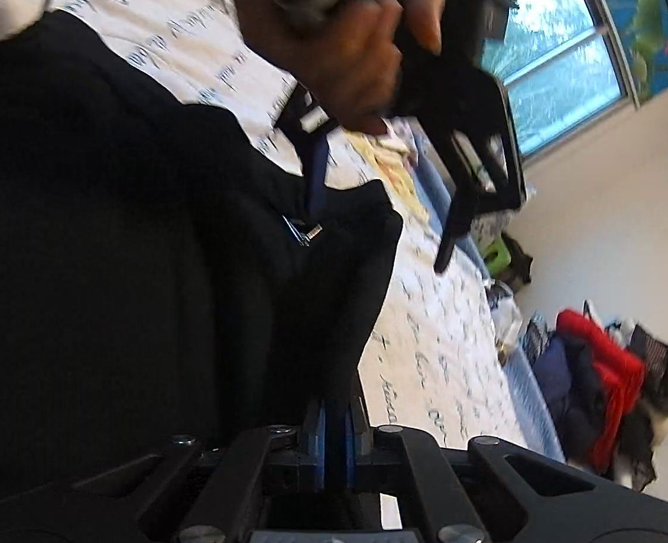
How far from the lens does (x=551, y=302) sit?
2.708 metres

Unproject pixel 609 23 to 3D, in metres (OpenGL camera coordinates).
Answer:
(1.747, 1.636, -2.097)

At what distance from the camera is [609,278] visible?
8.183 feet

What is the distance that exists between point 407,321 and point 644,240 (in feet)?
9.492

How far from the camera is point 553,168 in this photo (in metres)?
2.759

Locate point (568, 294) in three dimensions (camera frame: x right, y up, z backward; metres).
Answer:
(1.564, -0.133, -2.650)

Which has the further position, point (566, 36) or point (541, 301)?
point (541, 301)

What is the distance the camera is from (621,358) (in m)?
1.681

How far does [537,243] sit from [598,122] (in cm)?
101.8

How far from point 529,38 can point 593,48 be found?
52.9 cm

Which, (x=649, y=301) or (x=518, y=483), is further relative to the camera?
(x=649, y=301)

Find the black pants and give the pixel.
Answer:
(42, 262)

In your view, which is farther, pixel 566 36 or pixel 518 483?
pixel 566 36

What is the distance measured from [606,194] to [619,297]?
86.9cm

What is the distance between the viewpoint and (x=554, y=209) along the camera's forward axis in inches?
115.68

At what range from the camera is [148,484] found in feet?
0.214

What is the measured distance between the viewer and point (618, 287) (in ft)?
7.940

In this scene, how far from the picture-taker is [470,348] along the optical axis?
551 mm
